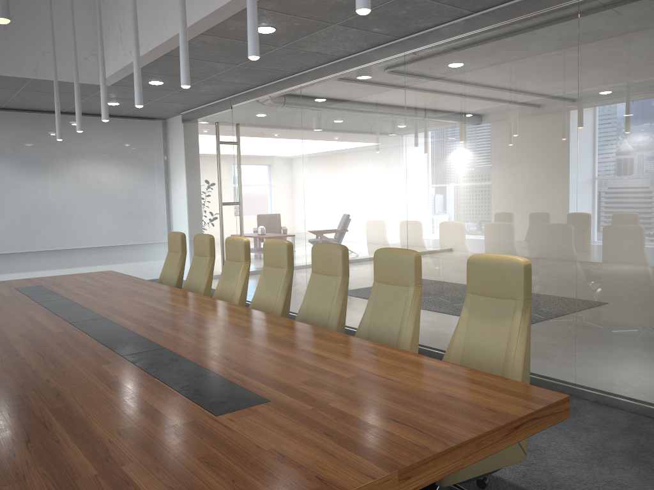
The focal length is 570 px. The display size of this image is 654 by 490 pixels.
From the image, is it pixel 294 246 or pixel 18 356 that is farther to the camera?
pixel 294 246

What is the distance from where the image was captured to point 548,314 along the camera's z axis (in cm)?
507

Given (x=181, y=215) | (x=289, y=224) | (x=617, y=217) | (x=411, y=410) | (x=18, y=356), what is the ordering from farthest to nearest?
(x=181, y=215)
(x=289, y=224)
(x=617, y=217)
(x=18, y=356)
(x=411, y=410)

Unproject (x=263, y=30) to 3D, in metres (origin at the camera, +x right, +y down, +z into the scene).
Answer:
(-0.64, -2.16, 5.70)

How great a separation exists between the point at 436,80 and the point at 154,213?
740 centimetres

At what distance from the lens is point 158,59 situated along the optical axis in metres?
6.80

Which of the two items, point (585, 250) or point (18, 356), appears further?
point (585, 250)

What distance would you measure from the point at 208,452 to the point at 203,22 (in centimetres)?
452

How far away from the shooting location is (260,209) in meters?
8.90

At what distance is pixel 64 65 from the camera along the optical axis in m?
7.64

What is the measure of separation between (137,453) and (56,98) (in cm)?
655

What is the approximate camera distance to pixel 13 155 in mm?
9961

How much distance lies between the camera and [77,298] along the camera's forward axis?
5.35m

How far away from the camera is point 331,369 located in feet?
9.59

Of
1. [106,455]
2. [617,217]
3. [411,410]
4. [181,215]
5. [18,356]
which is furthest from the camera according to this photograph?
[181,215]

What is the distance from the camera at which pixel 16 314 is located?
4670 mm

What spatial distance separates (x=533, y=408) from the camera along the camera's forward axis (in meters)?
2.32

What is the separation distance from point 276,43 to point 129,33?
6.36 ft

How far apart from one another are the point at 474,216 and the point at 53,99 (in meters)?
7.18

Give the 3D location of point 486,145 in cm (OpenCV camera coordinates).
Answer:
(154, -97, 547)

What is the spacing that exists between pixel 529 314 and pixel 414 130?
3327mm

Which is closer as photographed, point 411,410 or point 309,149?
point 411,410

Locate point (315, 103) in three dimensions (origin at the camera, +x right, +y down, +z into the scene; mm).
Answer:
(-158, -1904, 7587)
